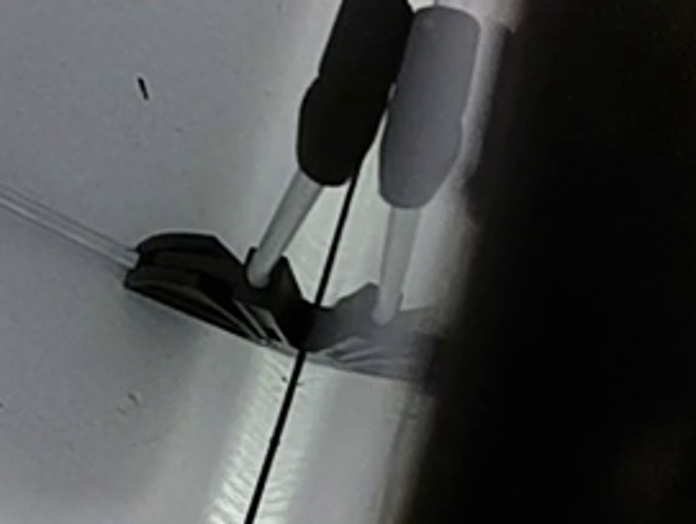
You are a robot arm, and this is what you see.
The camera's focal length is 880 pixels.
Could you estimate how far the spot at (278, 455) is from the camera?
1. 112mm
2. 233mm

2. 233mm

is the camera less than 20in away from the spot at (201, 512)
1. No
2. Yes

2. Yes

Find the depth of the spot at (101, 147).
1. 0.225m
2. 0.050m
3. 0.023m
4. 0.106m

1. 0.225m

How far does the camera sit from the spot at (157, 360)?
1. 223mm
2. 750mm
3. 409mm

1. 223mm

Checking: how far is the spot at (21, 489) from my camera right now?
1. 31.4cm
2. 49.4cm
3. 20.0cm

3. 20.0cm

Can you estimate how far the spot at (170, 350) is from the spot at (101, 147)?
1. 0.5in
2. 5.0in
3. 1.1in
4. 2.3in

4. 2.3in

